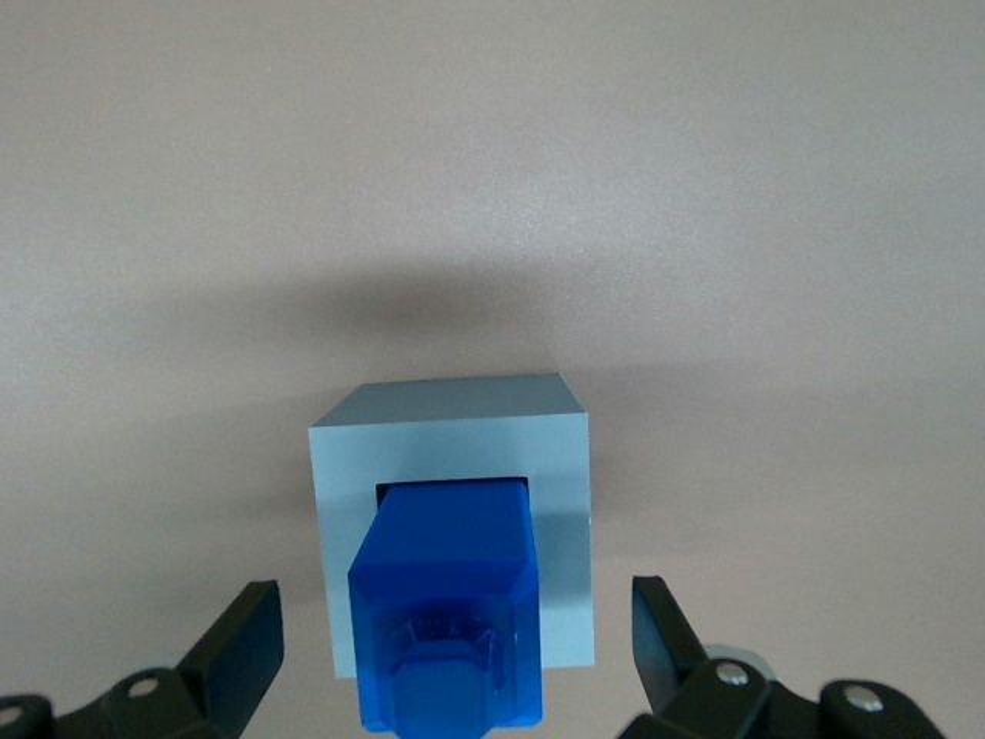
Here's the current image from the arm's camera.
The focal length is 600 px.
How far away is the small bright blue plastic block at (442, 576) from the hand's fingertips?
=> 1.0 cm
